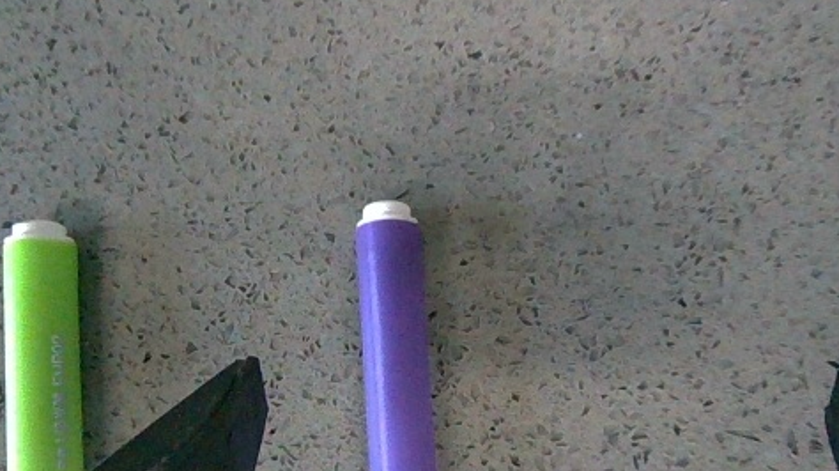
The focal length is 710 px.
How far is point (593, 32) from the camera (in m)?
0.193
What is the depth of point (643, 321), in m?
0.175
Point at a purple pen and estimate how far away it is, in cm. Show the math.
Pixel: (392, 264)
Edge pixels: (368, 430), (432, 426)
Apparent size = √((432 − 368)² + (430 − 426)²) = 64 px
Real size ≈ 1.5 cm
Depth = focal length × real size ÷ apparent size = 710 × 1.5 ÷ 64 = 16.6 cm
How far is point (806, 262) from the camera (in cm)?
17.8
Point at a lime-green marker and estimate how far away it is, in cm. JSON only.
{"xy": [41, 255], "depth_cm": 16.9}
